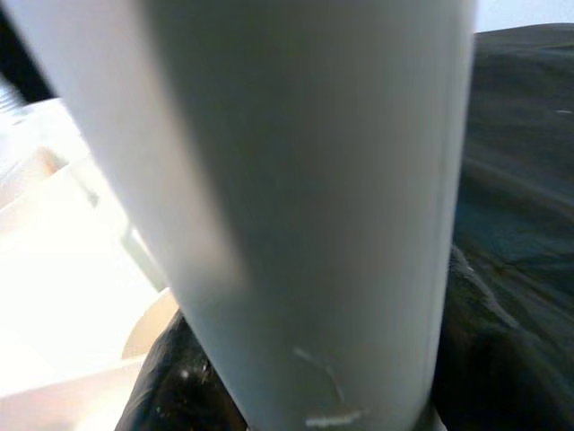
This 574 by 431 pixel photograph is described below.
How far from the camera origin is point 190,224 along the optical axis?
5.5 centimetres

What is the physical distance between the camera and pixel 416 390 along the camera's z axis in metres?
0.060

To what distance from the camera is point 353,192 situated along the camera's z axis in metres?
0.053

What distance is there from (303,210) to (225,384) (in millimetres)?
34

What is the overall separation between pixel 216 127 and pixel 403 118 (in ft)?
0.088

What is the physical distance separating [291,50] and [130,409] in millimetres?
58

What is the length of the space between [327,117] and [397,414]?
0.050 meters

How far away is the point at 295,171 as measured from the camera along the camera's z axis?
0.050 metres

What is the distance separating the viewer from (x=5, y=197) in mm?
279

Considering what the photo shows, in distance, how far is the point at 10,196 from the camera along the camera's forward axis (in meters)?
0.281

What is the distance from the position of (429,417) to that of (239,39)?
0.216 feet

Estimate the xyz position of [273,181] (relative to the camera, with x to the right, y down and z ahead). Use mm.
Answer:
(-2, -4, 50)

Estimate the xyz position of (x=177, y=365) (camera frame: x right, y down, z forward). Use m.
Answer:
(-0.018, 0.026, 0.061)

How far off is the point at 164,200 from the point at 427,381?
5.2 cm

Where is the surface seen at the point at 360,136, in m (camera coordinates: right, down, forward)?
(0.010, -0.010, 0.050)

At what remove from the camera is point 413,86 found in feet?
0.171

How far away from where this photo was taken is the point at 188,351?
0.062 m

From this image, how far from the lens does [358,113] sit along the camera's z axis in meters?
0.049
